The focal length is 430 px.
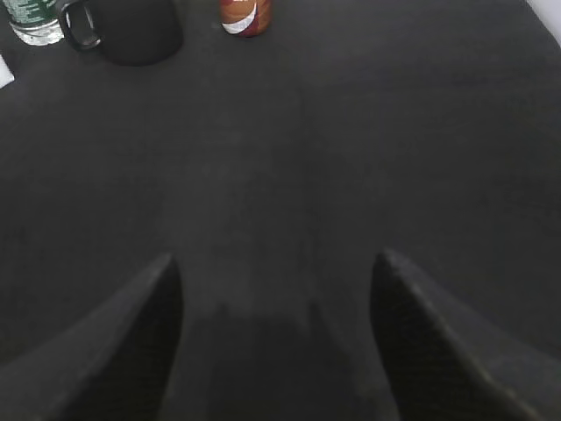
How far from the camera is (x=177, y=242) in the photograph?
0.955ft

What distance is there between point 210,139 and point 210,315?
0.151 m

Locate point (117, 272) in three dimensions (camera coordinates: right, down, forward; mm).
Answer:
(-106, 50, 279)

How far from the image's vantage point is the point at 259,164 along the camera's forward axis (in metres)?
0.331

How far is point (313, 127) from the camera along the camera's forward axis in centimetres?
35.3

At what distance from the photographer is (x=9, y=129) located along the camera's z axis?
369mm

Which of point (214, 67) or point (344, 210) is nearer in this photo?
point (344, 210)

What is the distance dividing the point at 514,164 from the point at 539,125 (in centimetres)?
5.1

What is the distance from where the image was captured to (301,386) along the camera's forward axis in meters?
0.231

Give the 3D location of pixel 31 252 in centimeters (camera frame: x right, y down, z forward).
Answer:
(-16.9, 3.9, 29.2)

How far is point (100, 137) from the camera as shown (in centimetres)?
35.9

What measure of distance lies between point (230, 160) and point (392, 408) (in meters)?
0.202

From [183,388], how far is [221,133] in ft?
0.642

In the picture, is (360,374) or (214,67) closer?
(360,374)

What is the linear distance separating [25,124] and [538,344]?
0.410 m

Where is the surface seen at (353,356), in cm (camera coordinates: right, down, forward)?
(3.9, 8.9, 23.9)

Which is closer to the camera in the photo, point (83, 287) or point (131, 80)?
point (83, 287)

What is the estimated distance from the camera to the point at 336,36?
0.431m

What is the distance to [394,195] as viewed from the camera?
0.306m

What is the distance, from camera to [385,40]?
16.62 inches

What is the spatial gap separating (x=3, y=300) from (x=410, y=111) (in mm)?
323
